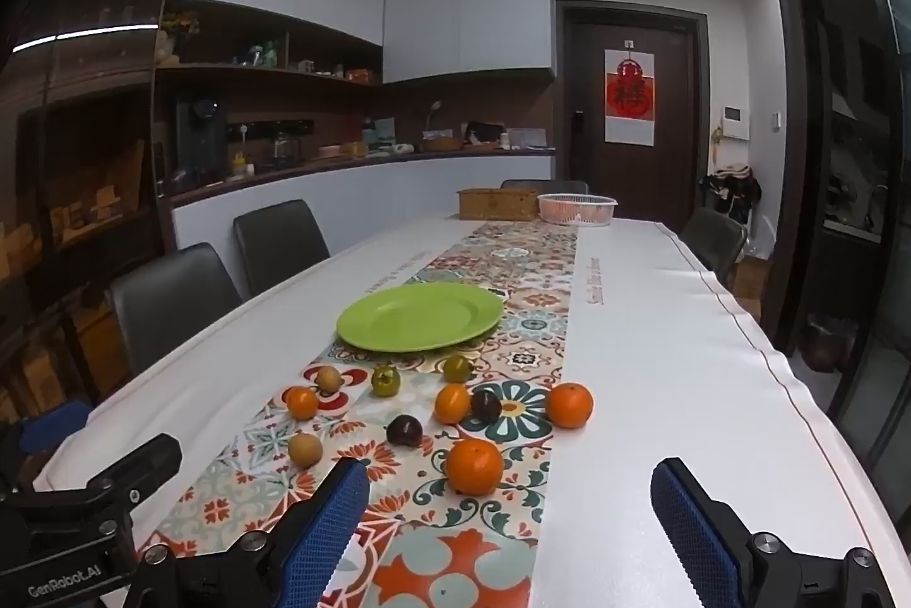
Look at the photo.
The orange at (474, 466) is roughly 3.9 centimeters across.
From the camera's viewpoint, the closer of the orange at (474, 466) and the white basket is the orange.
Between the wicker box and the green plate, the one more in the foreground is the green plate.
